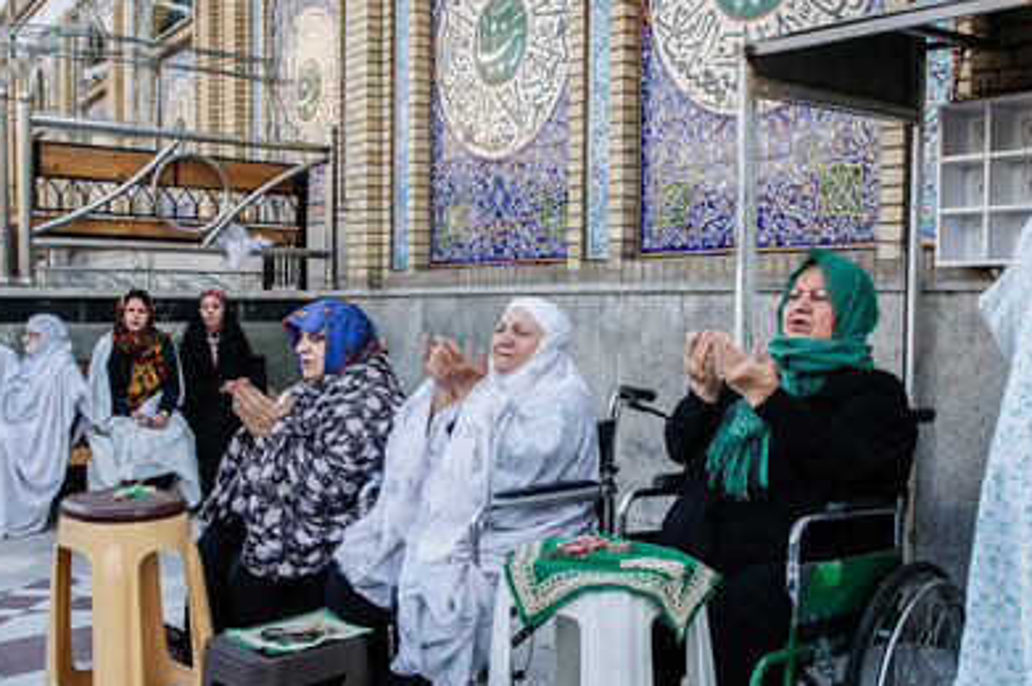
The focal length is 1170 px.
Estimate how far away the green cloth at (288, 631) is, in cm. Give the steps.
Edge pixels: (224, 636), (370, 630)
Physical span ≈ 36.3 cm
Span in the image = √((370 − 224)² + (636 − 630)²) = 146 px
Depth = focal length × physical span ÷ span in the image = 1170 × 36.3 ÷ 146 = 290.9 cm
